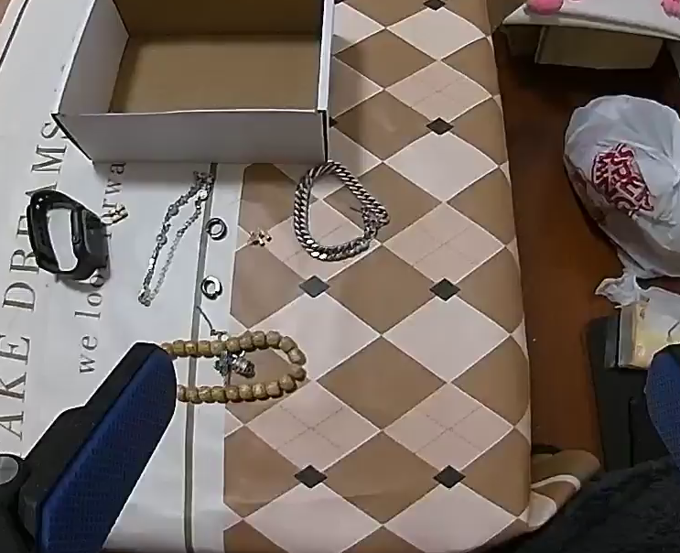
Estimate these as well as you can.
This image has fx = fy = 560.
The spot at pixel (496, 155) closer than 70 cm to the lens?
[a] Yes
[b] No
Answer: [a]
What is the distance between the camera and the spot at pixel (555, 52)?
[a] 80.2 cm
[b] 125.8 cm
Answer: [a]
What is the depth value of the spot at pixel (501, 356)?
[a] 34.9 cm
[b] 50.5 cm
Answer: [a]
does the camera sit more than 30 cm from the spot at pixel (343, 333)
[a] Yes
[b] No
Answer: [a]
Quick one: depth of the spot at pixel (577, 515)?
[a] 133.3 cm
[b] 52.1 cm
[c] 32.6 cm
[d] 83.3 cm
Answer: [c]
